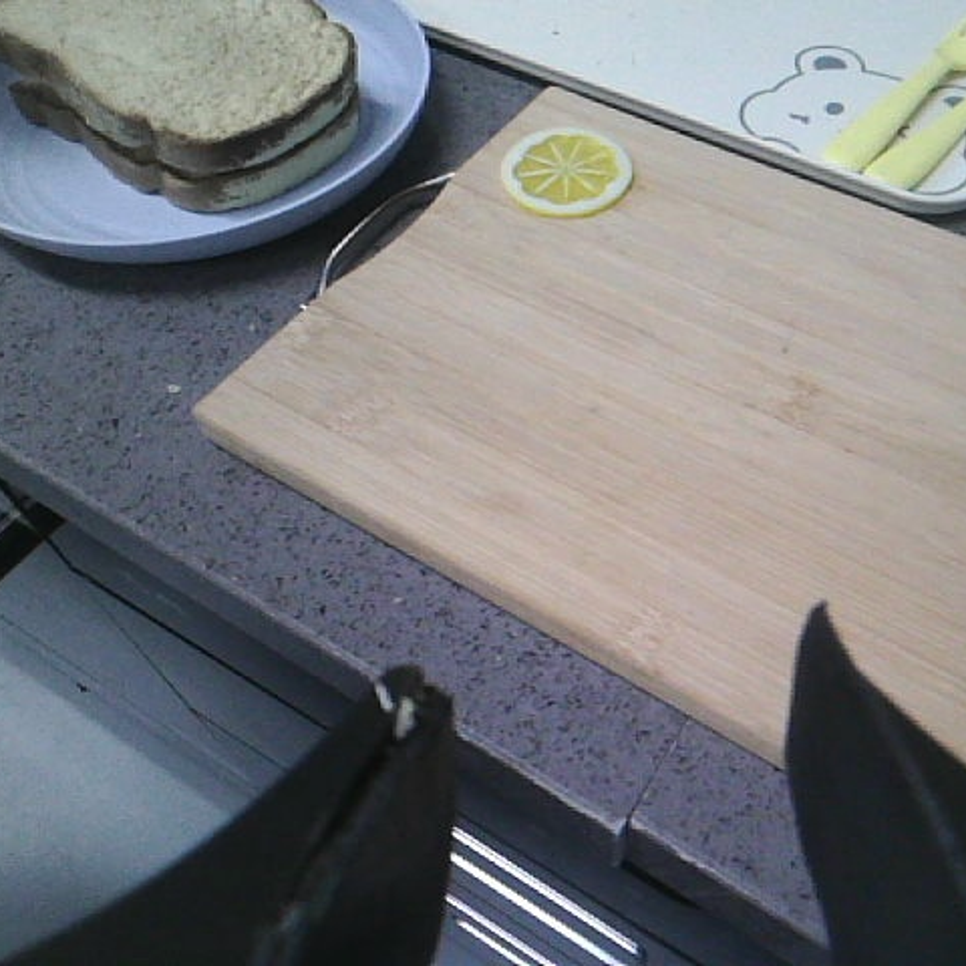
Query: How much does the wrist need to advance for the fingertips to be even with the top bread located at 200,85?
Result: 35.0 centimetres.
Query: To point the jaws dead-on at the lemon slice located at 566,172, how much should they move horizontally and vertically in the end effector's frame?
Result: Left: 1.8 centimetres, then up: 3.6 centimetres.
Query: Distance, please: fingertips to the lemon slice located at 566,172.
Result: 35.4 centimetres.
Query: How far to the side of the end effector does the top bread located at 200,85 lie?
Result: Left: 17.1 centimetres.
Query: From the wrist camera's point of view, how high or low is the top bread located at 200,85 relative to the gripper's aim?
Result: Up: 7.1 centimetres.
